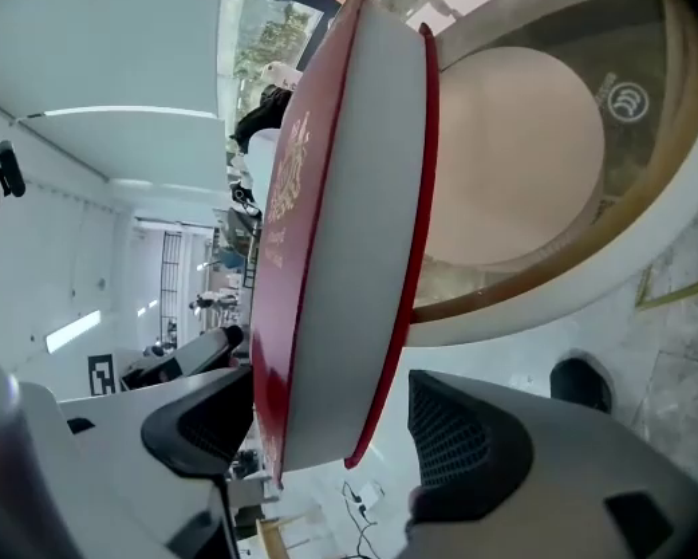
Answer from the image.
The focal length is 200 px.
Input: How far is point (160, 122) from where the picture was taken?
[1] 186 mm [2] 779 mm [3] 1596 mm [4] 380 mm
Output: 2
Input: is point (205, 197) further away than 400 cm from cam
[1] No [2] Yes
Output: 1
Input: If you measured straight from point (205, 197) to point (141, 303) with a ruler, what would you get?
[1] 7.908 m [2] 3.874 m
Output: 2
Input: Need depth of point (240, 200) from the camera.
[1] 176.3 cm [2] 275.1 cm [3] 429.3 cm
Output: 1
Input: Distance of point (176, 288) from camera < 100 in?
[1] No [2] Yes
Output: 1
